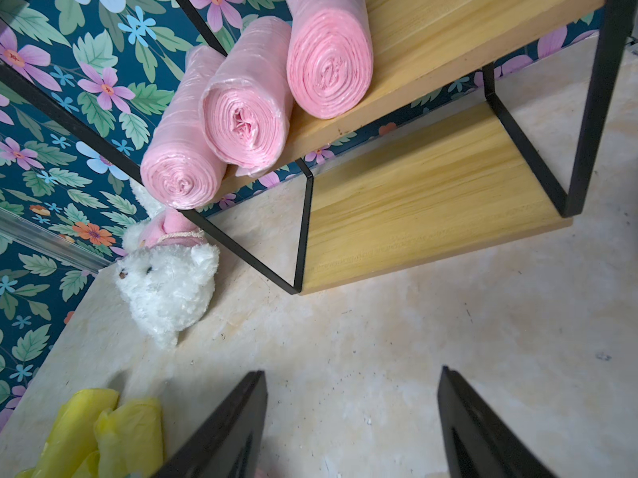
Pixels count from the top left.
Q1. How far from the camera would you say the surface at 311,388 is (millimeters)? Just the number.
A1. 269

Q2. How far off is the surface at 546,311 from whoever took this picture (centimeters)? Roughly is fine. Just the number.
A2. 19

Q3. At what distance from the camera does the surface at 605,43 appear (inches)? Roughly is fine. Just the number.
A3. 5

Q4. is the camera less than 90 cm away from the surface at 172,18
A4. yes

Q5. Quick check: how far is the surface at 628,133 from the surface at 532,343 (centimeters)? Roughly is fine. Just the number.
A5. 21

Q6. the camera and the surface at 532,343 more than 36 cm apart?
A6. no

